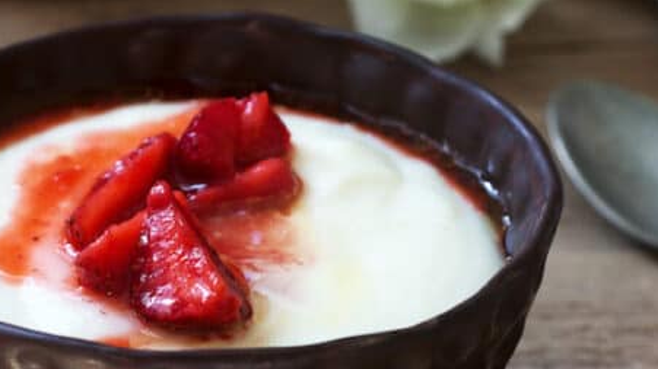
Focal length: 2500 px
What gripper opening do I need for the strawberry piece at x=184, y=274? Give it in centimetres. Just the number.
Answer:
1.8
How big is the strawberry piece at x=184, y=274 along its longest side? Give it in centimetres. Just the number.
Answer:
2.8
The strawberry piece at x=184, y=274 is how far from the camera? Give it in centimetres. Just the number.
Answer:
44.2
